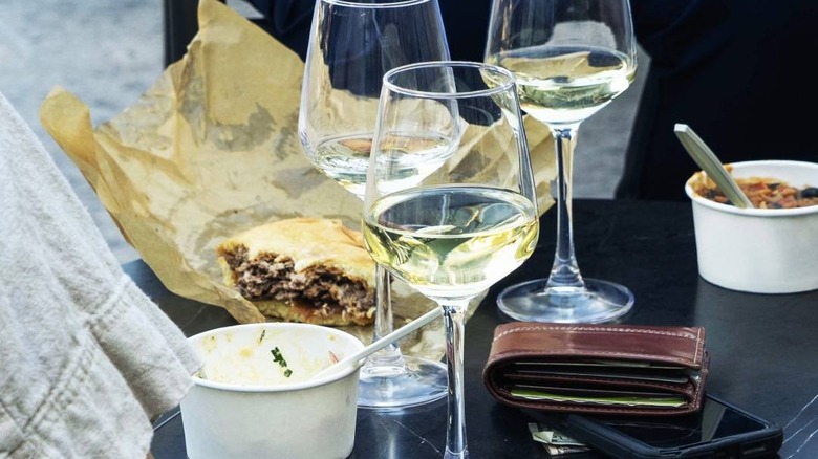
the plastic spoon at pixel (x=381, y=343) vs the toasted flatbread, which is further away
Answer: toasted flatbread
Guess the length of the wine glass stem at pixel (x=564, y=213). Use m. A rough figure will do. Just the number.
Answer: 0.09
In terms of depth, which comes first from the camera: the brown leather wallet or the wine glass stem at pixel (x=564, y=213)?
Answer: brown leather wallet
wondering how long the brown leather wallet is
Use m. A rough figure will do. Just the number.
Answer: 0.11
